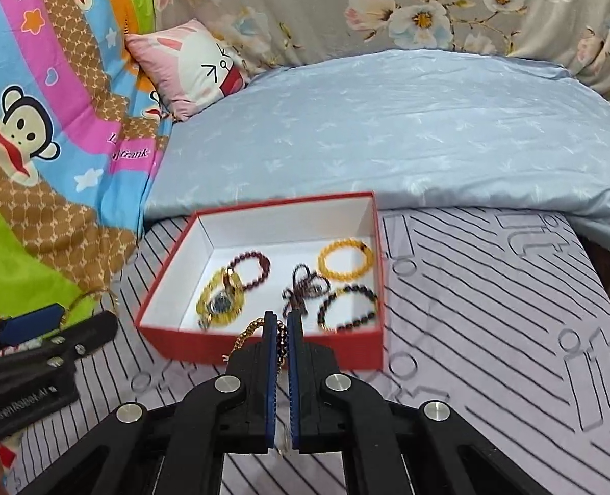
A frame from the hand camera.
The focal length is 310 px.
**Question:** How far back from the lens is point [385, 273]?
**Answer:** Depth: 13 in.

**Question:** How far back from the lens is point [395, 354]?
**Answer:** Depth: 10 in.

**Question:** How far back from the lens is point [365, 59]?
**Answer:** Depth: 36 in.

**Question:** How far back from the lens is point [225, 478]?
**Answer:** Depth: 8 in.

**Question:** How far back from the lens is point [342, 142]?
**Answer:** Depth: 21 in.

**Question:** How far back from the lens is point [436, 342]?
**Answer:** Depth: 10 in.

